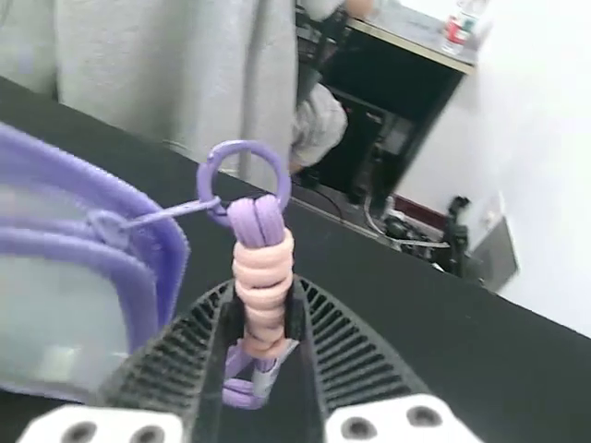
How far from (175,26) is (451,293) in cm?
44.4

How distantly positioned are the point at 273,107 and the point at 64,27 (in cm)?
29.3

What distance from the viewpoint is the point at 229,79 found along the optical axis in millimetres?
559

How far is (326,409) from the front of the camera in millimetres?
83

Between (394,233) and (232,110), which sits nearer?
(232,110)

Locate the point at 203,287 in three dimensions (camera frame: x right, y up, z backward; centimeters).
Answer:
(-6.7, -5.4, -32.3)

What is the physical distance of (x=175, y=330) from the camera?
0.349 feet

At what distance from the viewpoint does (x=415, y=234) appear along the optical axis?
5.177 feet

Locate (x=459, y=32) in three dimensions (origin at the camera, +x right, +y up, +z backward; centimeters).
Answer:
(60.9, 66.7, -151.1)

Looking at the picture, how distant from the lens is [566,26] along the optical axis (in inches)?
47.12

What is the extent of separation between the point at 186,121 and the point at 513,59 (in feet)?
4.185

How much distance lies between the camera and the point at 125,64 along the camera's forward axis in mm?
535

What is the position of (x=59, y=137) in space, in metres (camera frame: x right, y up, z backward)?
(-0.216, 0.075, -0.394)

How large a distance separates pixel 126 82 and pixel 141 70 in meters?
0.028

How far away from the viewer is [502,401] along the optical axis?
0.324 metres

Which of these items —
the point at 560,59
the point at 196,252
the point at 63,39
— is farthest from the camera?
the point at 560,59

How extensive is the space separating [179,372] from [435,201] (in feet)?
5.746

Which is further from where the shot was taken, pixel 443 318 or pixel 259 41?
pixel 259 41

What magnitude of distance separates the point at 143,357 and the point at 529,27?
1648 mm

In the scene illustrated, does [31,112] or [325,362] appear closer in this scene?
[325,362]

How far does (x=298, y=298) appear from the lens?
0.122 m

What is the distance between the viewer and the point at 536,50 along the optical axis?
1.311 m

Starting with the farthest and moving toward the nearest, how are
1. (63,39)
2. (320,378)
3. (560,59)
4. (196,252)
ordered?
(560,59) → (63,39) → (196,252) → (320,378)
